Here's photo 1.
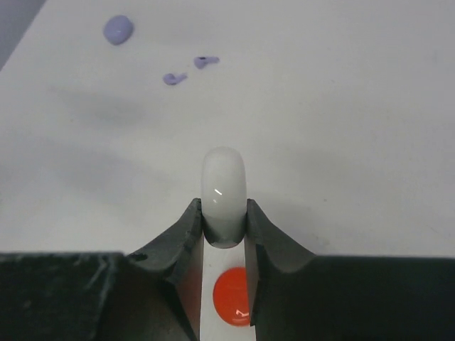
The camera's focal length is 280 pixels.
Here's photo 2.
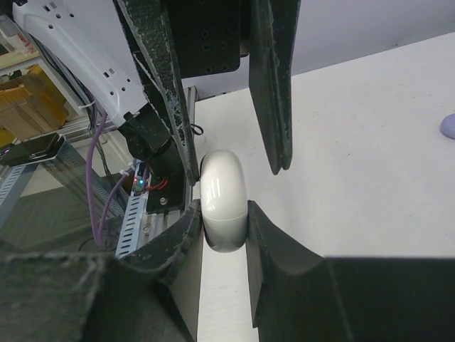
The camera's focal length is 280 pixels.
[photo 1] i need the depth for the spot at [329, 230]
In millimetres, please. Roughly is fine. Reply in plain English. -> Estimated at 249 millimetres.
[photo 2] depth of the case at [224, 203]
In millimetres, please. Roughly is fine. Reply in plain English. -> The camera is 113 millimetres from the case at [224, 203].
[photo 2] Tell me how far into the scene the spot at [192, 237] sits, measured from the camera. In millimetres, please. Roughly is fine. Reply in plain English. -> Close to 94 millimetres.
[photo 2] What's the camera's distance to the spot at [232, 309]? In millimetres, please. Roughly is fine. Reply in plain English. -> That's 339 millimetres.
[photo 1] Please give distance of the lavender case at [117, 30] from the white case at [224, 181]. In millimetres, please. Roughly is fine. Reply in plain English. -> It's about 430 millimetres.
